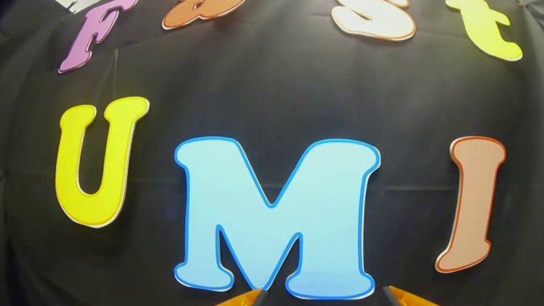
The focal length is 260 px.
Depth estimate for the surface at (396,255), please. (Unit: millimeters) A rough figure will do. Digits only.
345
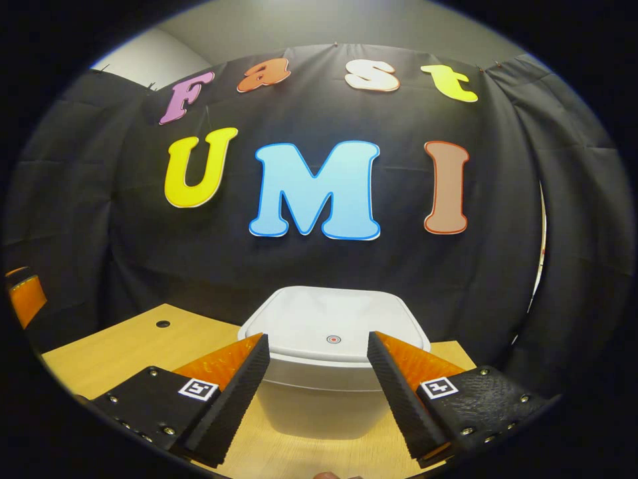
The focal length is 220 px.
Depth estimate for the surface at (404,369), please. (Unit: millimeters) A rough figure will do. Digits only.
84
